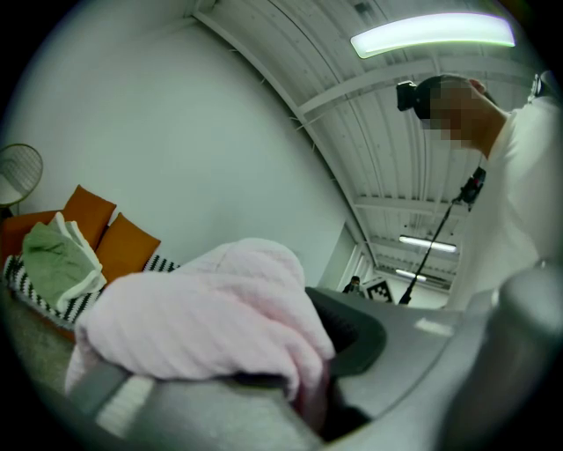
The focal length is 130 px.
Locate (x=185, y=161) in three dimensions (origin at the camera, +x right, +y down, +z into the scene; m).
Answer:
(-0.944, -0.605, 1.022)

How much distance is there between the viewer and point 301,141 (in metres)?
1.83

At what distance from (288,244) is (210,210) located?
1.19 meters

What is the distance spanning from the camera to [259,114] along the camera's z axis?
1.36m

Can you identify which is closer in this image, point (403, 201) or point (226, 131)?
point (226, 131)

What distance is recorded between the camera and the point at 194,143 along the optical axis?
1.04 m

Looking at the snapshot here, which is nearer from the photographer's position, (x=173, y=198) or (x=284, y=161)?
(x=173, y=198)

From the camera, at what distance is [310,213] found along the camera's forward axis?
85.51 inches

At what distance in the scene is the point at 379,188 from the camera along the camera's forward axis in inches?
84.57

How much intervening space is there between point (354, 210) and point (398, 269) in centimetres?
434.1

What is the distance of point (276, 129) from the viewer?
5.080ft

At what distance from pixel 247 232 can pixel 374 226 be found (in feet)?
11.76

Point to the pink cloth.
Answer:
[203,327]

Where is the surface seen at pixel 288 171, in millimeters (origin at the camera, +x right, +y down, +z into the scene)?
(54, -749, 1773)

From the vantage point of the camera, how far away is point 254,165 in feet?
4.81

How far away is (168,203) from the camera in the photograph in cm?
99.2

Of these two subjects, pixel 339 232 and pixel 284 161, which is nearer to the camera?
pixel 284 161

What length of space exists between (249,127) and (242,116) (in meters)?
0.15
